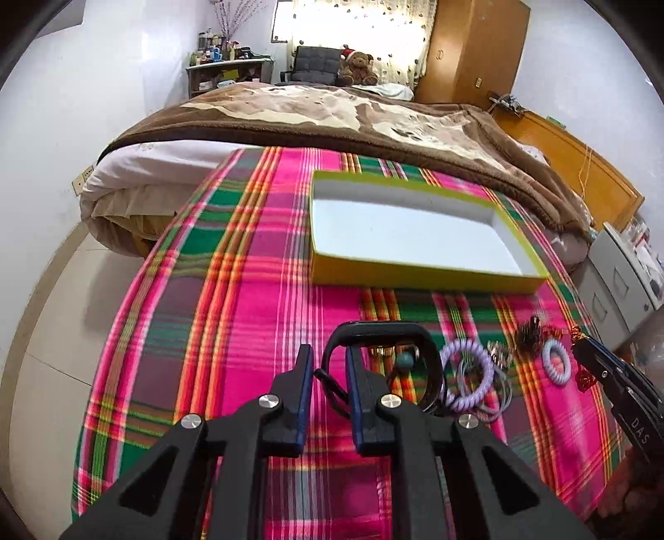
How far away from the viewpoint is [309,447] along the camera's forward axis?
128 millimetres

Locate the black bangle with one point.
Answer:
(386, 332)

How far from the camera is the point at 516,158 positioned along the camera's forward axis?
86.5 centimetres

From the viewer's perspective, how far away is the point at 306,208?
0.903 feet

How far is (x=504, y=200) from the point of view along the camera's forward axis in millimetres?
400

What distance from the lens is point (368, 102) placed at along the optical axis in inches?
48.24

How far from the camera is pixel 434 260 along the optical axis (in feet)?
0.808

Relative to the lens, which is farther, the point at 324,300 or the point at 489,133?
the point at 489,133

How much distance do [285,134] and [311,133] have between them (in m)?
0.056

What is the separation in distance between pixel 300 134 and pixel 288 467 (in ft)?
1.858

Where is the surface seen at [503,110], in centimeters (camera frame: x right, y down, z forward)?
(134.1, -134.1, 125.4)

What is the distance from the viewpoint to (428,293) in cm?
21.7

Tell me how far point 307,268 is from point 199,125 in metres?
0.522

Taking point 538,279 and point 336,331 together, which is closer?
point 336,331

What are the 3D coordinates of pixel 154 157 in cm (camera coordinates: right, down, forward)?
(-38.1, -28.2, 41.3)

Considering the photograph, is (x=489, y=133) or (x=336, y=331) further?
(x=489, y=133)

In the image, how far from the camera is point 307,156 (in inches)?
14.52

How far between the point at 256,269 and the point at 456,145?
1.145 m

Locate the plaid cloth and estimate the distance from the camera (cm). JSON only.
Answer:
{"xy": [208, 312], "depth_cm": 17.4}
